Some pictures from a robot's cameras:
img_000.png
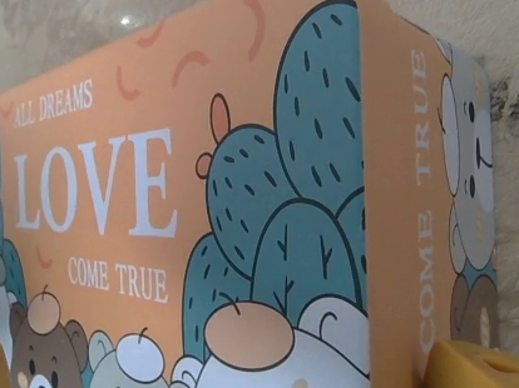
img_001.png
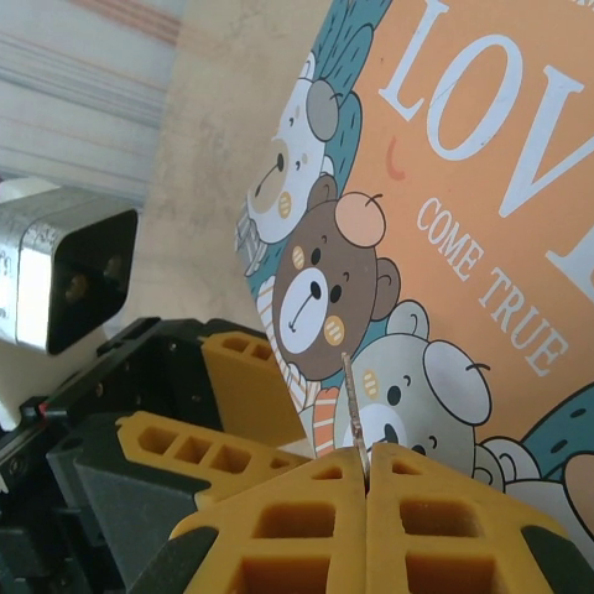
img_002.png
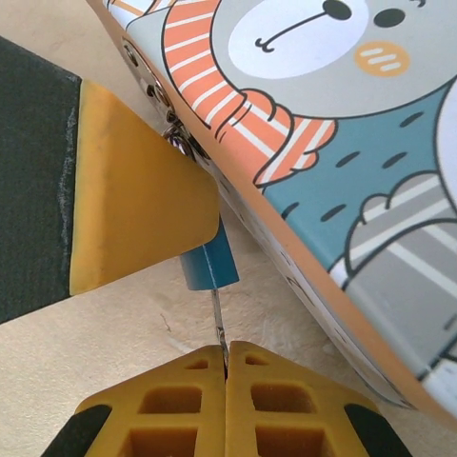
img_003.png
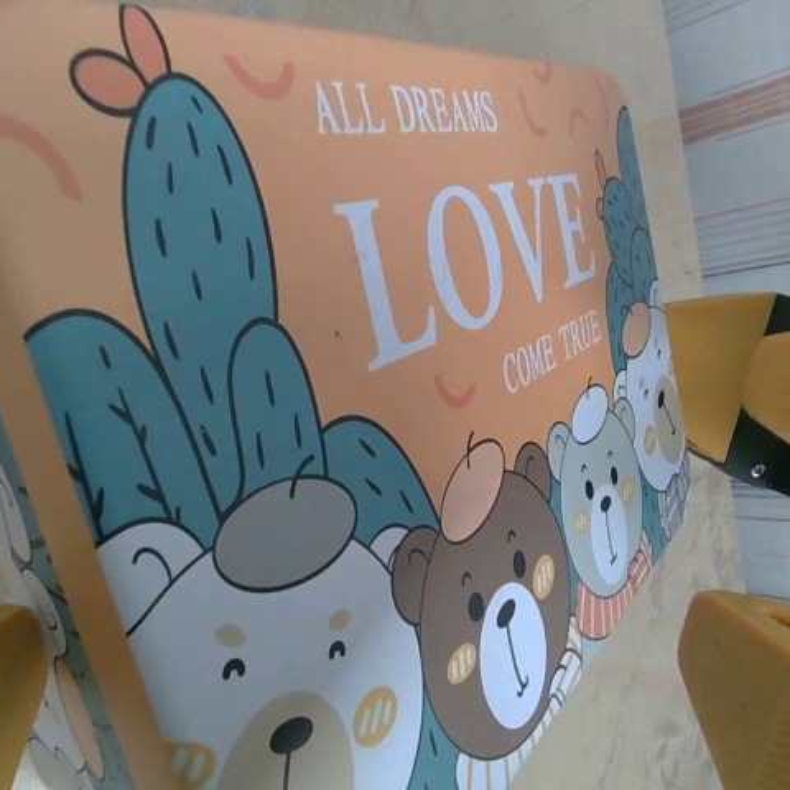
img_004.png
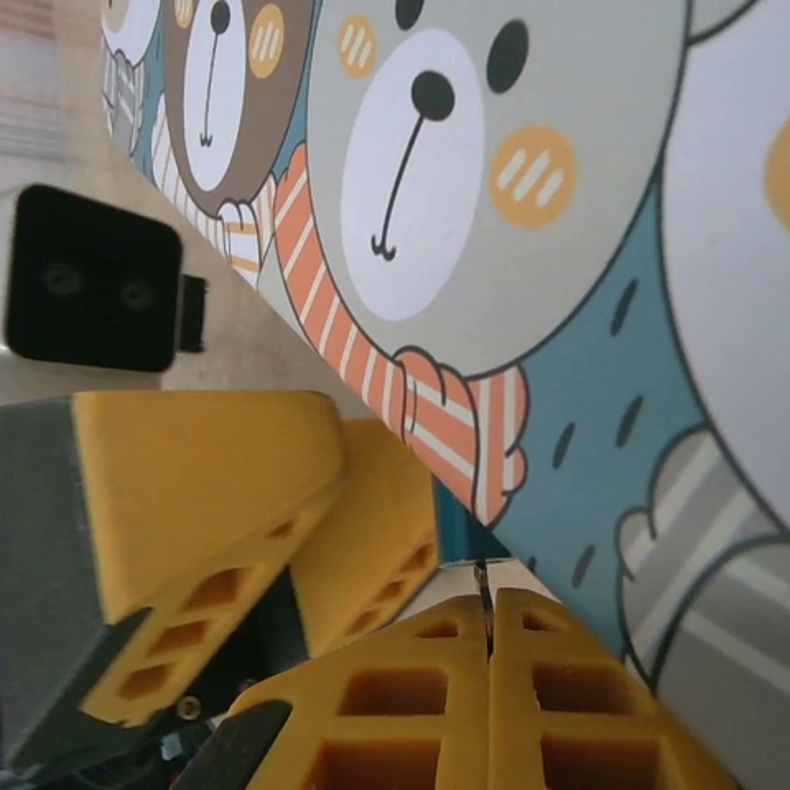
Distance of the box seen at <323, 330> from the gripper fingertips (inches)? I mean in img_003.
1.7 inches
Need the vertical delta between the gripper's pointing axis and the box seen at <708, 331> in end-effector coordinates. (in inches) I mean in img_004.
Up by 2.1 inches
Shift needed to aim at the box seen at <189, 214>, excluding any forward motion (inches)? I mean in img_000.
Left by 0.2 inches, up by 0.9 inches
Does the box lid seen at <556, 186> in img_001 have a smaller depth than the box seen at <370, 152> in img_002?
No
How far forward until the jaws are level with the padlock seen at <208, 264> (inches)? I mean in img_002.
0.3 inches
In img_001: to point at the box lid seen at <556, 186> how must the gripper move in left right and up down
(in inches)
Right by 1.2 inches, up by 2.1 inches
